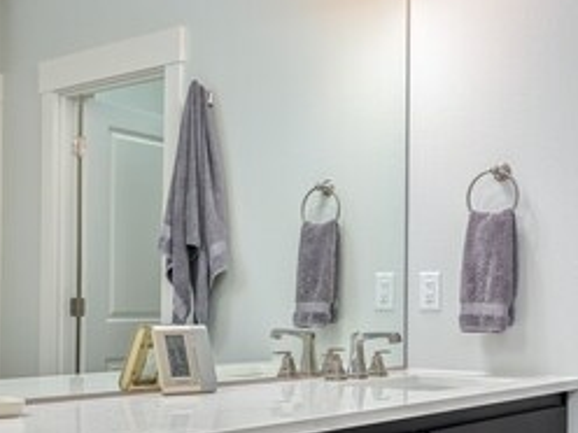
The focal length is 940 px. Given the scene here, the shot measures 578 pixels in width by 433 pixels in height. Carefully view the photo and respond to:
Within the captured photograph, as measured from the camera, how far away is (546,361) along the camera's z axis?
2.59 m

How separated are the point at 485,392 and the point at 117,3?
1.19m

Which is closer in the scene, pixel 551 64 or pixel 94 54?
pixel 94 54

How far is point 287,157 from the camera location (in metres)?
2.58

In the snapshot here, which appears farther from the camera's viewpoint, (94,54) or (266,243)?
(266,243)

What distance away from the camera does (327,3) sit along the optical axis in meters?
2.74

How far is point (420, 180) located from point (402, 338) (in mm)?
482

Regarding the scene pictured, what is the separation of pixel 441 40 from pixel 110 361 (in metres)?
1.46

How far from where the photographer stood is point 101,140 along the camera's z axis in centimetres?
205

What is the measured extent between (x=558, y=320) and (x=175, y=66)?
4.02 ft

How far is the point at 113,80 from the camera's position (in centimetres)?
208

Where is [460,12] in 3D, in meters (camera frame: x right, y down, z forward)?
(0.50, -0.59, 2.85)

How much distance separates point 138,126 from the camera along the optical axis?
7.10ft

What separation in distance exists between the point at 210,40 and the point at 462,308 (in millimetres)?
1030

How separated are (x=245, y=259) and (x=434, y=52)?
3.08 feet

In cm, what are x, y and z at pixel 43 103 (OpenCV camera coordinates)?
(-49, -22, 189)

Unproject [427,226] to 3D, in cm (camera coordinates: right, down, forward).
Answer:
(42, 4, 286)

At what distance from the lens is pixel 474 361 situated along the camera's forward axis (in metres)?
2.73

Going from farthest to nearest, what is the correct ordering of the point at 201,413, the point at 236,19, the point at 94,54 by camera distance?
1. the point at 236,19
2. the point at 94,54
3. the point at 201,413

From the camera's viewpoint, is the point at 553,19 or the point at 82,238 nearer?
the point at 82,238

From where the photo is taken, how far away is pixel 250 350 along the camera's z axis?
7.99 feet

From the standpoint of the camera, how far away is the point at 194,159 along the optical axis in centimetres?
229

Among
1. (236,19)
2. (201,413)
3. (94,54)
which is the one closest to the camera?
(201,413)
